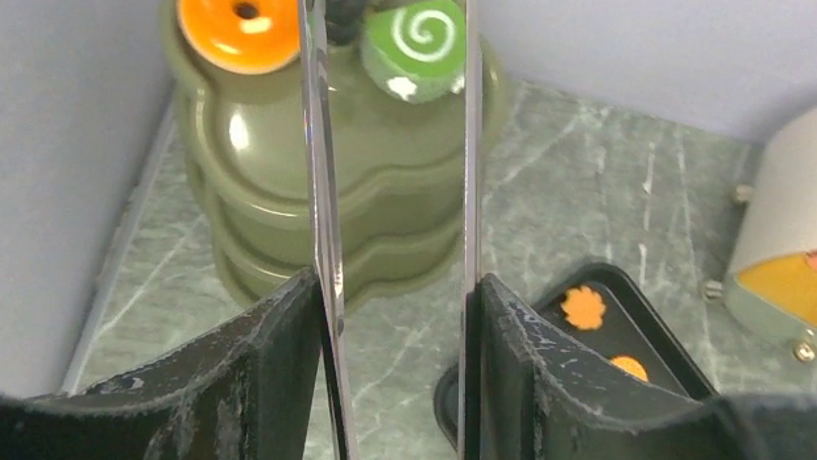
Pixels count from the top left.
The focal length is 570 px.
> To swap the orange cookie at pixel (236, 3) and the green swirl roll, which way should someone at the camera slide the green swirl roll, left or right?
left
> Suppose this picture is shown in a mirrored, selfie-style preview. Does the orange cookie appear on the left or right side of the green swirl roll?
right
